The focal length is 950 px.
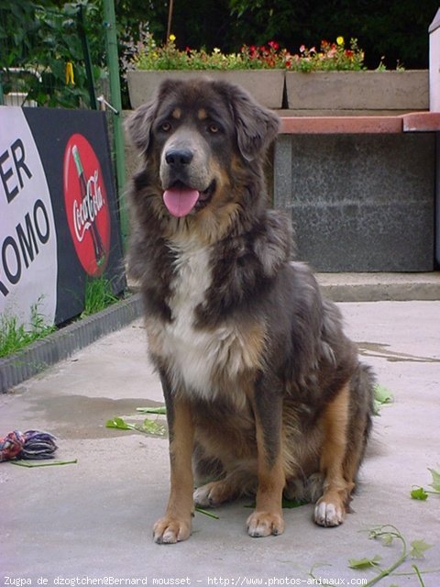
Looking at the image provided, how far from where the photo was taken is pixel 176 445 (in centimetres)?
396

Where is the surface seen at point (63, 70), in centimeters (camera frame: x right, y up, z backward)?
(-149, 213, -902)

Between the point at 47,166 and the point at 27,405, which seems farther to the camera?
the point at 47,166

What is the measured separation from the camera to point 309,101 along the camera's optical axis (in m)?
11.4

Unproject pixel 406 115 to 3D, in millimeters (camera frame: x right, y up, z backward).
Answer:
(1957, 1870, -9930)

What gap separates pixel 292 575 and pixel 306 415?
2.91 feet

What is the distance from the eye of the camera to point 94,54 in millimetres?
9828

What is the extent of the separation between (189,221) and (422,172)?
7124mm

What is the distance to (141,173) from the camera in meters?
4.09

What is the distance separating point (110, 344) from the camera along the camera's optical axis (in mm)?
7762

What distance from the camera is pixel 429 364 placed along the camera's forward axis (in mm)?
6902

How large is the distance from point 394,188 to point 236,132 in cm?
689

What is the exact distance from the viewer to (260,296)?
389 cm

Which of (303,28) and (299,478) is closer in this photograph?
(299,478)

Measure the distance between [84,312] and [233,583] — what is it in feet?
17.0

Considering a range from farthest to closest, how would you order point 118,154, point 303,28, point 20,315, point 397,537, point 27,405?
point 303,28 → point 118,154 → point 20,315 → point 27,405 → point 397,537

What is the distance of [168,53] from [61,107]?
10.6 feet

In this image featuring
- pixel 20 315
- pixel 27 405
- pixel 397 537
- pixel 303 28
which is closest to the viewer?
pixel 397 537

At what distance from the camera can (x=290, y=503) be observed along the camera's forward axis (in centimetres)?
421

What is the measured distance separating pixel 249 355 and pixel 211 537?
75cm

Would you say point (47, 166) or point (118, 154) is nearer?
point (47, 166)

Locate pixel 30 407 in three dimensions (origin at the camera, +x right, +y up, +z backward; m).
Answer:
(-1.17, -0.70, -5.84)

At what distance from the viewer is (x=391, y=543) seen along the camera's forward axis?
145 inches
